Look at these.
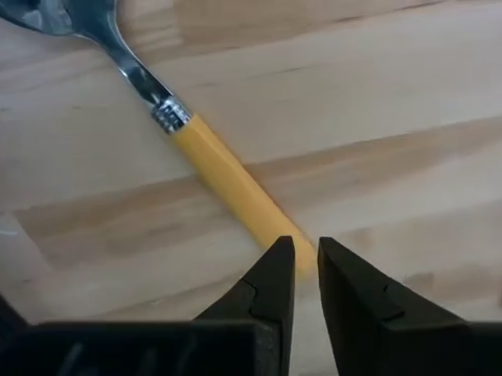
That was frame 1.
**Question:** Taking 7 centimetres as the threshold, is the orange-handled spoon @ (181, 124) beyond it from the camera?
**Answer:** Yes

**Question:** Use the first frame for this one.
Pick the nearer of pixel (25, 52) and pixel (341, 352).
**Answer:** pixel (341, 352)

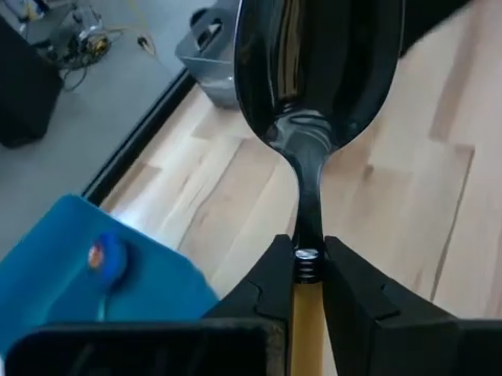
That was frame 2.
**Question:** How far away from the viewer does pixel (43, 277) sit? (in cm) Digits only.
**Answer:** 33.9

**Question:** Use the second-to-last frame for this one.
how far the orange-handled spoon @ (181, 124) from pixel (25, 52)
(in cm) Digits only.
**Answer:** 5.0

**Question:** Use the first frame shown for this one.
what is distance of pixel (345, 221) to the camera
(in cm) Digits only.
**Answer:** 15.7

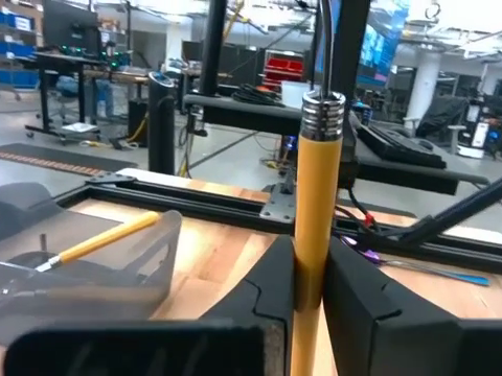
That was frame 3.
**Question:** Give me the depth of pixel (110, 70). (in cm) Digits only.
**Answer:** 417.2

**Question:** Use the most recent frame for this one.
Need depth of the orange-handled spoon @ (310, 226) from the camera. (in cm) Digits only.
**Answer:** 8.8

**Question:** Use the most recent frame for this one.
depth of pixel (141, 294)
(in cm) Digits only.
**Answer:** 28.5

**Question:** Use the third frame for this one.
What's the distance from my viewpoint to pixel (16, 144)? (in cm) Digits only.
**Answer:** 372.2

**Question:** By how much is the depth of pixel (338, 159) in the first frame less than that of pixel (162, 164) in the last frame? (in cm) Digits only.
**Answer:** 170.3

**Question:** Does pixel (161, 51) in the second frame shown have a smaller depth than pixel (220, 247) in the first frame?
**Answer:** No

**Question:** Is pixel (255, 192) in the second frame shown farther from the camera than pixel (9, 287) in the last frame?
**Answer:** Yes

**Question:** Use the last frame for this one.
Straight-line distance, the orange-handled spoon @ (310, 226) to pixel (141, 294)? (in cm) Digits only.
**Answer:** 23.6

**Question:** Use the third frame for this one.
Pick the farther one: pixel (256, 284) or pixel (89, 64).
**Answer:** pixel (89, 64)

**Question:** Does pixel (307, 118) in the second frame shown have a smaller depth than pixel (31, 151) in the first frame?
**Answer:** Yes

